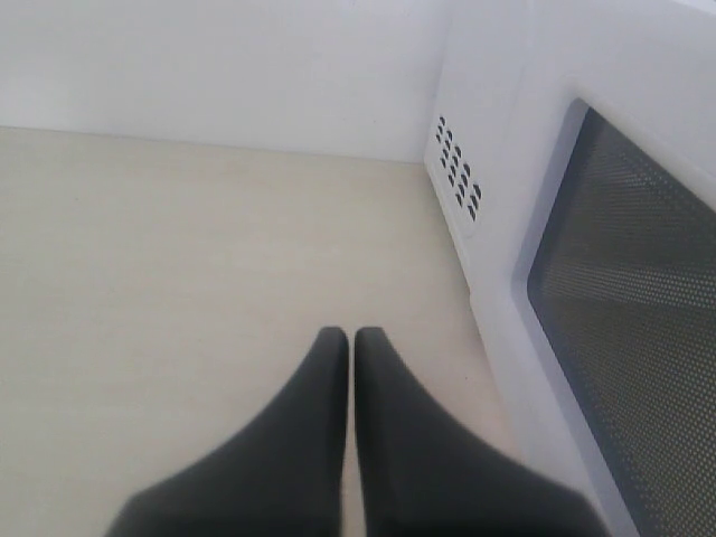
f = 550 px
Need to know if the spot at (250,396) is further from the camera than the spot at (18,500).
Answer: Yes.
Let me know the depth of the spot at (328,54). Answer in inches.
Answer: 23.5 in.
Any idea how far the spot at (18,500) is from the spot at (691,395), in inches?
Answer: 12.5 in.
How much is the distance from the spot at (708,413) to the spot at (250,396), in inches?
Answer: 9.8 in.
What's the distance from my viewpoint to the spot at (467,352), in inches?
Answer: 16.1 in.
Can you measure the spot at (467,352) to the spot at (328,54), in inches?
Answer: 14.2 in.
camera to the spot at (118,244) longer than camera to the spot at (708,413)?
Answer: Yes.
